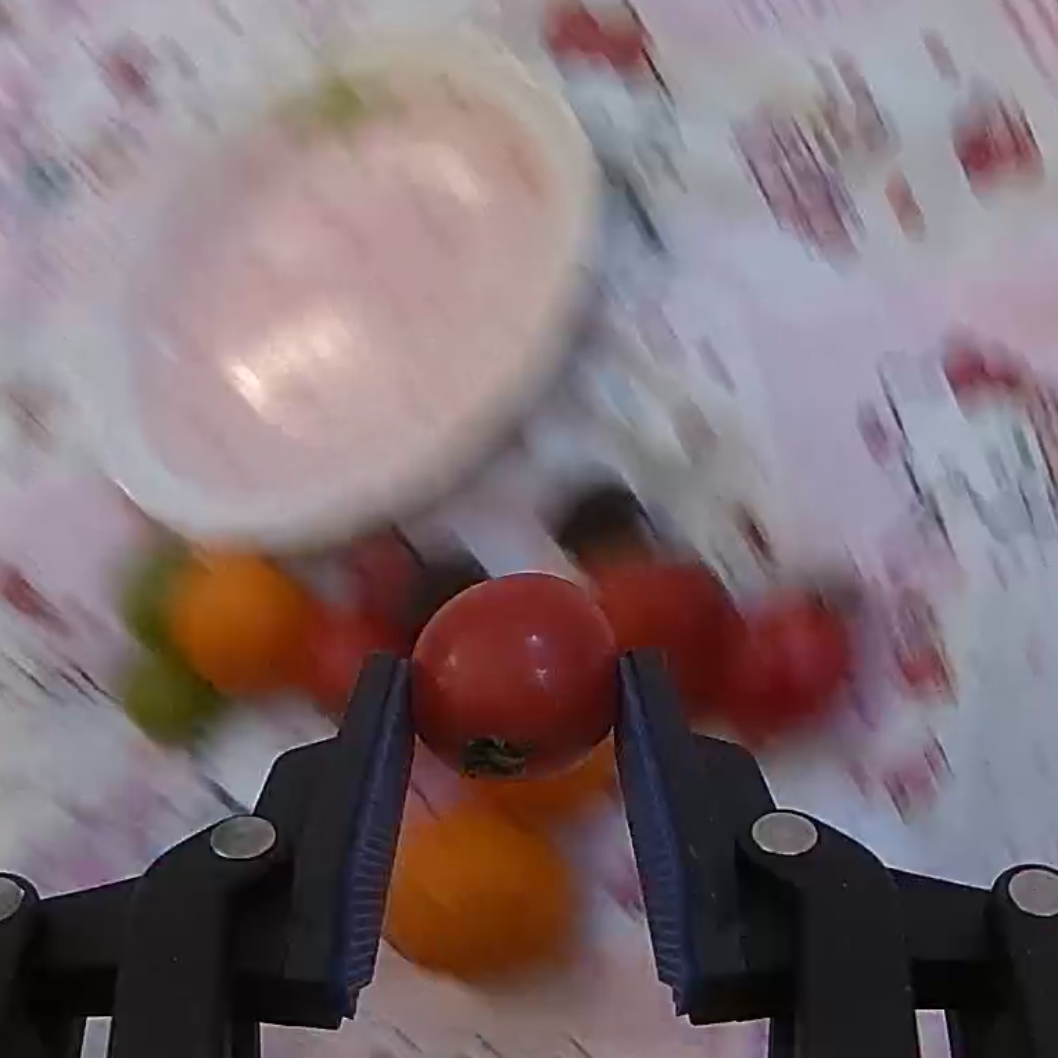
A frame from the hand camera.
How far away does the orange fruit at pixel (481,897) sit from the point where this was shot?
[A] 30.3 centimetres
[B] 16.6 centimetres
[B]

The tomato at pixel (513,691) width?
[A] 2.7 centimetres
[B] 3.9 centimetres
[A]

Distance from the orange fruit at pixel (481,897) to the tomato at pixel (513,691)?
[A] 31.2 centimetres
[B] 8.8 centimetres
[C] 16.6 centimetres
[D] 58.7 centimetres
[B]

Range to the tomato at pixel (513,691)?
[A] 23.1 centimetres
[B] 50.3 centimetres
[C] 4.9 centimetres
[D] 10.6 centimetres
[D]

